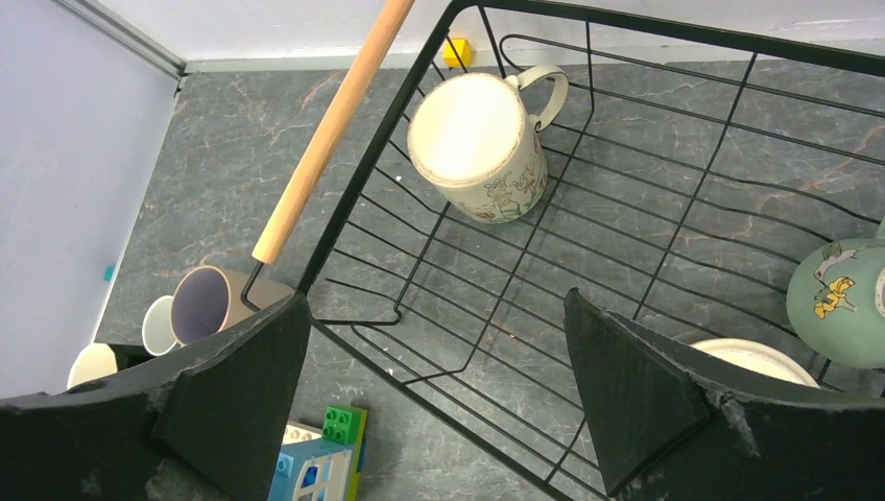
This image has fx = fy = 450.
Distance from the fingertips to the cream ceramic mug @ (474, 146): 23.3 cm.
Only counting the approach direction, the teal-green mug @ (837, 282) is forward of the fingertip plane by 9.2 cm.
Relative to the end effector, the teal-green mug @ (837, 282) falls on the right.
